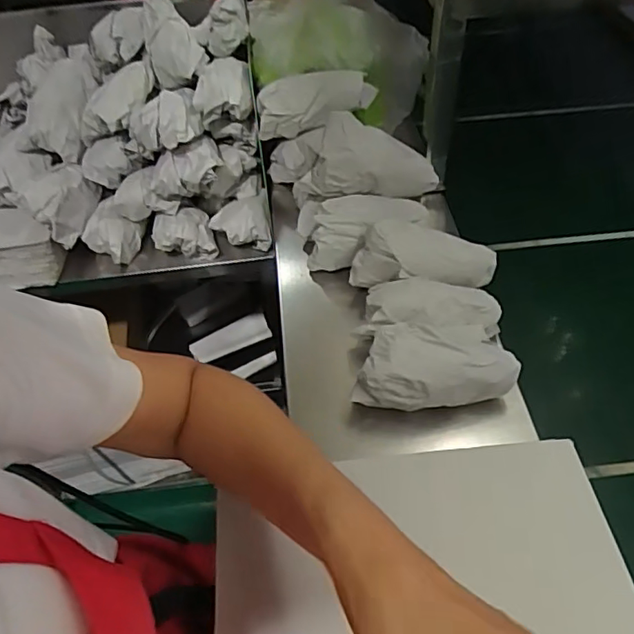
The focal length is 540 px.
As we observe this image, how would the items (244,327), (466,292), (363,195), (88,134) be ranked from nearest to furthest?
1. (466,292)
2. (363,195)
3. (88,134)
4. (244,327)

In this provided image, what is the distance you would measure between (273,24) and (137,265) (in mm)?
378

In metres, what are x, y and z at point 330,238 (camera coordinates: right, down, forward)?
(0.015, -0.091, 0.626)

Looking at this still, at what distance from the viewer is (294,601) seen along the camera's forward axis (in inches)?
14.79

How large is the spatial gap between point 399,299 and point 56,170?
51.4cm

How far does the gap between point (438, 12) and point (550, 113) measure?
0.424 meters

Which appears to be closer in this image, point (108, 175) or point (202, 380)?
point (202, 380)

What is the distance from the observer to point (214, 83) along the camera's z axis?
718 mm

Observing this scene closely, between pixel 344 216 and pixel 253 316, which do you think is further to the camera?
pixel 253 316

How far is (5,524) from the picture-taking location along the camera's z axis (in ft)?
0.801

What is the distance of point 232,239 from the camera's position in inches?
29.54

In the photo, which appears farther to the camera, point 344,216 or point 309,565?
point 344,216

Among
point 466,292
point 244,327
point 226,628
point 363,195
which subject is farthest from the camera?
point 244,327

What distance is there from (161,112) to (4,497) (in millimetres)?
559

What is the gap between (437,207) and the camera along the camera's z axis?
30.93 inches

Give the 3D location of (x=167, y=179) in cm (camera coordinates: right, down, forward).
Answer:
(-19.0, -17.6, 69.6)

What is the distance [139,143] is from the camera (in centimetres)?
70.8

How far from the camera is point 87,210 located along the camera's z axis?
2.439ft

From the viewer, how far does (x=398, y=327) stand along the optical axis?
1.658ft

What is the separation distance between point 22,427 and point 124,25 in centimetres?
70.1

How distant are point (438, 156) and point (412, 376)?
47.1cm

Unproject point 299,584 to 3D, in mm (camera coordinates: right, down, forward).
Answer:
(-13, 189, 380)

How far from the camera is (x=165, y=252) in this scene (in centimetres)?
77.5
